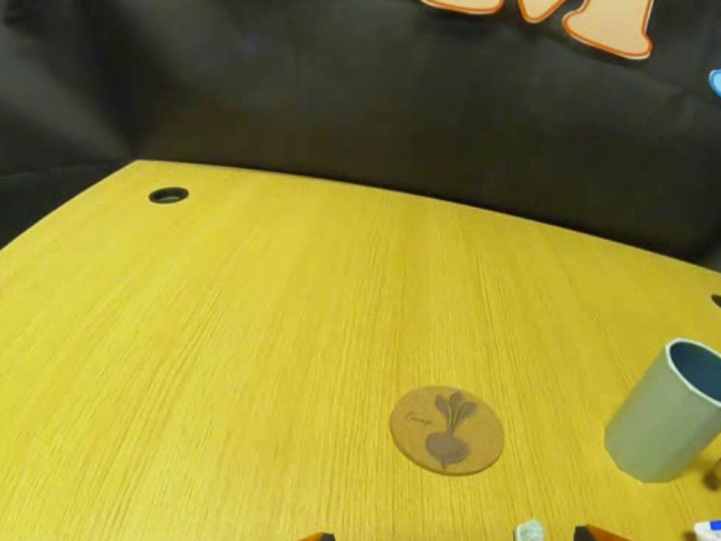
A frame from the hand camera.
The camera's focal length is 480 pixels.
how far apart the cup at <679, 408> and the wooden desktop at <182, 394>
Answer in centimeters. Digits only.
33.9
Now find how far the spot at pixel <429, 29> is from the spot at pixel <443, 288>. Answer in centimeters. Digits only.
40.3
From the spot at pixel <534, 218>, how far is the spot at pixel <246, 375>? Answer in centimeters. Digits only.
54.6
Who is nearer to the camera, the spot at pixel <614, 456> or the spot at pixel <214, 299>?
spot at pixel <614, 456>
The cup at <679, 408> and the spot at pixel <476, 211>: which one is nearer to the camera?
cup at <679, 408>
